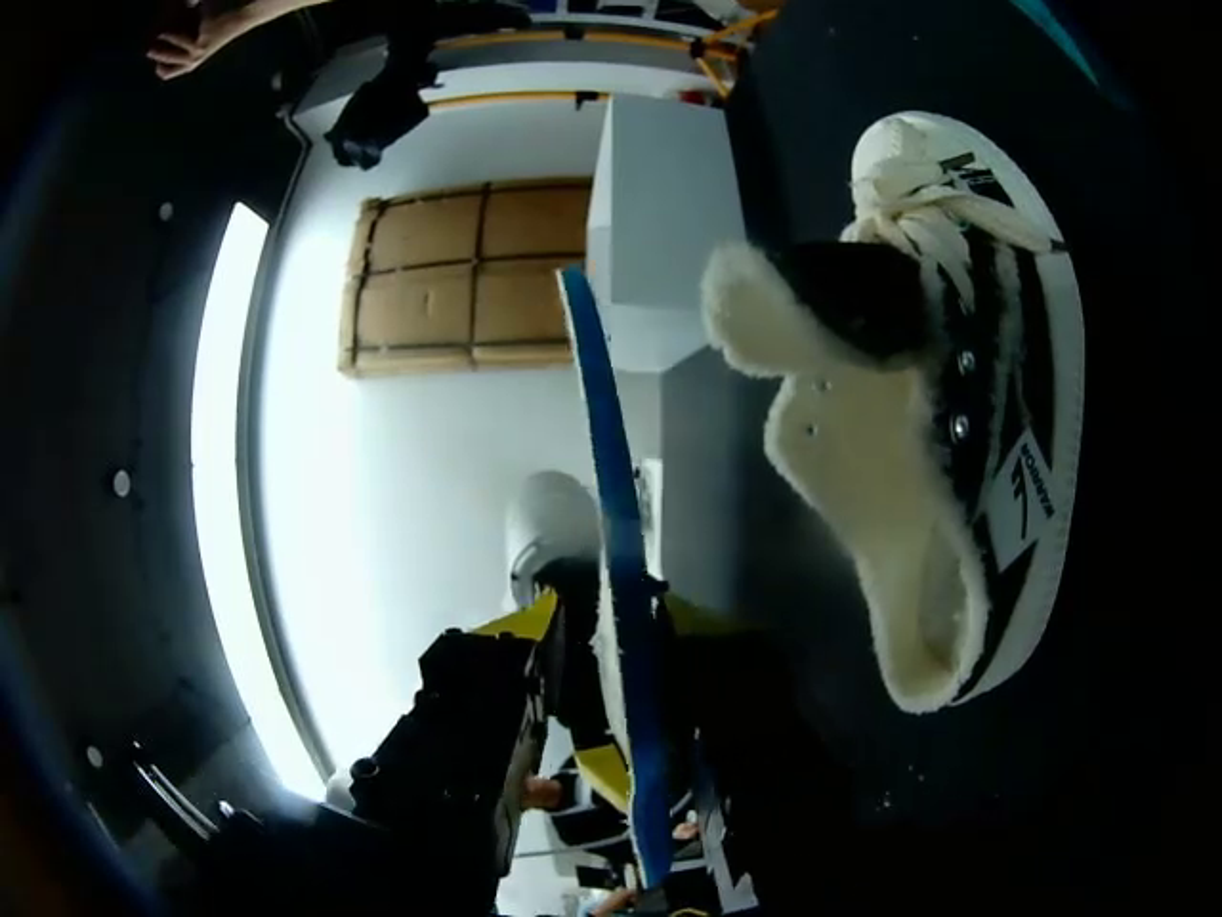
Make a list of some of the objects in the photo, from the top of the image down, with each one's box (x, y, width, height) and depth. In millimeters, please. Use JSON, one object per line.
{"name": "brown cardboard box", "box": [481, 187, 109, 71], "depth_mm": 1376}
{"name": "brown cardboard box", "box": [369, 195, 112, 76], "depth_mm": 1356}
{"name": "brown cardboard box", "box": [348, 199, 34, 78], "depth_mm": 1329}
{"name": "brown cardboard box", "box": [474, 260, 97, 84], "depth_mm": 1387}
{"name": "brown cardboard box", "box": [355, 266, 119, 82], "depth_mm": 1368}
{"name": "brown cardboard box", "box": [472, 342, 101, 27], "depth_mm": 1398}
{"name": "brown cardboard box", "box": [348, 346, 127, 32], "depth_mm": 1381}

